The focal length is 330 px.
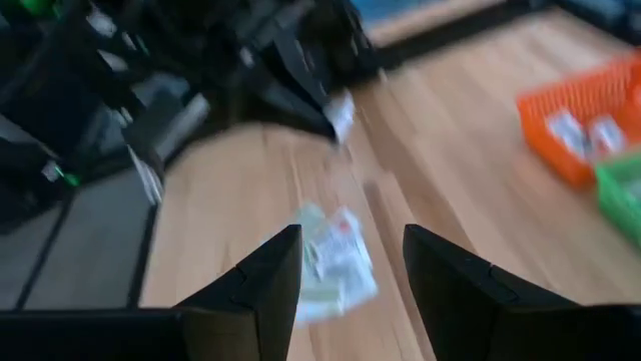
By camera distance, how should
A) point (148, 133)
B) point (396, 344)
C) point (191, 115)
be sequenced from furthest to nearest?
point (396, 344)
point (191, 115)
point (148, 133)

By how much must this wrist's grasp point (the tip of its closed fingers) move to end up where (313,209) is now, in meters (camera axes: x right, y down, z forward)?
(-0.026, 0.018, 0.316)

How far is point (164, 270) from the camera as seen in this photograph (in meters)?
0.433

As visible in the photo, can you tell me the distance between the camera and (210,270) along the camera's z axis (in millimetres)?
411

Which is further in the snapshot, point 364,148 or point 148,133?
point 364,148

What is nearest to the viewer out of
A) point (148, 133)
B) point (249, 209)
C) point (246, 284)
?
point (246, 284)

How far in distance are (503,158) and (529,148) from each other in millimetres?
33

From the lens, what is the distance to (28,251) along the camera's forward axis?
1.908m

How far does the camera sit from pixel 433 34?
0.579m

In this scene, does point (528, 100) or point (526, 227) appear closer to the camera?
point (526, 227)

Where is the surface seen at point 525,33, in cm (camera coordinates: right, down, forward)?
(32.9, -24.3, 53.0)

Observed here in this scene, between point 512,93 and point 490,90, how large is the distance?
0.097 feet

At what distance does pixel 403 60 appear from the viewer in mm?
563

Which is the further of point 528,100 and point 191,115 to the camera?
point 528,100

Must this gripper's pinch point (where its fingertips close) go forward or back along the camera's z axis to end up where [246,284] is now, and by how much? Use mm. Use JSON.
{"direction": "back", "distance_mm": 44}

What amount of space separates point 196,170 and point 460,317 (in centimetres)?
54.3

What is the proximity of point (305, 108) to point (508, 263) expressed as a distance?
0.822 ft

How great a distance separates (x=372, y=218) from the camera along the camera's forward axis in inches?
15.40

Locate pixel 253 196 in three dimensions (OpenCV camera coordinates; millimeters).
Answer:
(-105, 22, 472)

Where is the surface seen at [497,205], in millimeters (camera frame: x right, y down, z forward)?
(188, 27, 354)

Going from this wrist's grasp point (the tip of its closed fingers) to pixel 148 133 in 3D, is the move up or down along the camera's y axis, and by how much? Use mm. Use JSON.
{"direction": "up", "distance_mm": 43}

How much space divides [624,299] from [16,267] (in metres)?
2.606

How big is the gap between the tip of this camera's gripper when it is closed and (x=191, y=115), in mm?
128

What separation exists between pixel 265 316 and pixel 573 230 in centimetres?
35.8

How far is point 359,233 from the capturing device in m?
0.381

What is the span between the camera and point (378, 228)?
38.1 centimetres

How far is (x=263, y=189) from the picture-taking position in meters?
0.475
